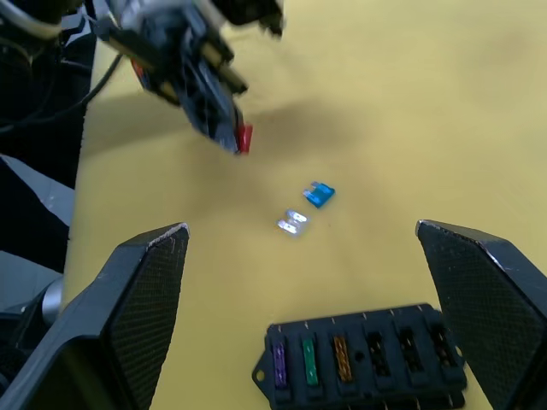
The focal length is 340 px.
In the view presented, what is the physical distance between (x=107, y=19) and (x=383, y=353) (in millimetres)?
229

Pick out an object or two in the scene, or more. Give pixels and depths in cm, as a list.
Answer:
- teal fuse [319,194]: 23.7 cm
- pale grey fuse [292,224]: 23.1 cm

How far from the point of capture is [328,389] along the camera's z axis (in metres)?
0.151

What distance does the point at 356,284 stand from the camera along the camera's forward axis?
202mm

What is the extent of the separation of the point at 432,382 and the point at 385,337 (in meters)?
0.026

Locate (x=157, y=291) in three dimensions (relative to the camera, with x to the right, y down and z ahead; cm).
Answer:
(-2.7, 2.0, 7.7)

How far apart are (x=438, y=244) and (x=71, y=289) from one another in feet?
0.800

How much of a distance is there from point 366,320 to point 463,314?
0.090 m

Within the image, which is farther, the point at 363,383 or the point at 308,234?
the point at 308,234

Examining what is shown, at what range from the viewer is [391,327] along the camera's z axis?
16.1 centimetres

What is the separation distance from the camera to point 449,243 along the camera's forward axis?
0.088m

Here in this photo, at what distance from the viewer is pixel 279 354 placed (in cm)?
15.9

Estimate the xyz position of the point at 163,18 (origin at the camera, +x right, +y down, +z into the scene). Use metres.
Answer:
(-0.071, -0.120, 0.212)

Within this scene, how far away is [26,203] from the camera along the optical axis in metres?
0.708

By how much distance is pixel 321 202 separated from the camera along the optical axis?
235 millimetres

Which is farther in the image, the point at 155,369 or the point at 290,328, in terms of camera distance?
the point at 290,328

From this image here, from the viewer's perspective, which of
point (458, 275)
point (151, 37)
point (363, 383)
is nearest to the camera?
point (458, 275)

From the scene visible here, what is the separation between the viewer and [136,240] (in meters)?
0.079
